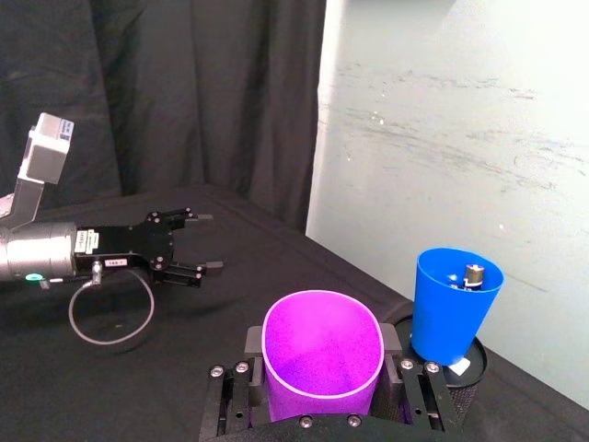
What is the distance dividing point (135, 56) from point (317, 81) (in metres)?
0.426

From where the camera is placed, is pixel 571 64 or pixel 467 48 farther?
pixel 467 48

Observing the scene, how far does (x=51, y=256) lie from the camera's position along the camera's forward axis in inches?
13.89

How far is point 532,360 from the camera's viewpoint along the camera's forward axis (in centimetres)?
71.2

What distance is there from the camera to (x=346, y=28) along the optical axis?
2.845ft

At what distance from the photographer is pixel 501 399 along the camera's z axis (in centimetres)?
38.5

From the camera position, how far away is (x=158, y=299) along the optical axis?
1.629ft

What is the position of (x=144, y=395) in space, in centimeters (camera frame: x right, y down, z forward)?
(-15.0, 17.5, 36.1)

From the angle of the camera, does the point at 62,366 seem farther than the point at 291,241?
No

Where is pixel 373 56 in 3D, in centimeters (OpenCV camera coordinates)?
(18.3, -37.9, 82.9)

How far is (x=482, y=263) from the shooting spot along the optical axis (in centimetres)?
29.1

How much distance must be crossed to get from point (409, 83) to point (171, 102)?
1.703 ft

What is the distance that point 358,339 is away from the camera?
16.1 cm

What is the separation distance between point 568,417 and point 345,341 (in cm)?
36.3

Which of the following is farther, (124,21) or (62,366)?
(124,21)

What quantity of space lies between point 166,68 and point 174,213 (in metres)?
0.455

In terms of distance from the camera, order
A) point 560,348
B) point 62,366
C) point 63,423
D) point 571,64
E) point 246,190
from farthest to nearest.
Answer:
1. point 246,190
2. point 560,348
3. point 571,64
4. point 62,366
5. point 63,423

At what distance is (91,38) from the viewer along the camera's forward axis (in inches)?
25.90

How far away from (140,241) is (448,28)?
67.1 cm

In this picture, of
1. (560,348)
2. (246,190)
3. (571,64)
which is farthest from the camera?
(246,190)

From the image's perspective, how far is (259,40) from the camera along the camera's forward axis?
829mm

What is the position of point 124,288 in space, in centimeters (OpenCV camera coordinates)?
(-23.9, 9.5, 51.0)

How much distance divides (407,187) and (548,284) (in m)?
0.336
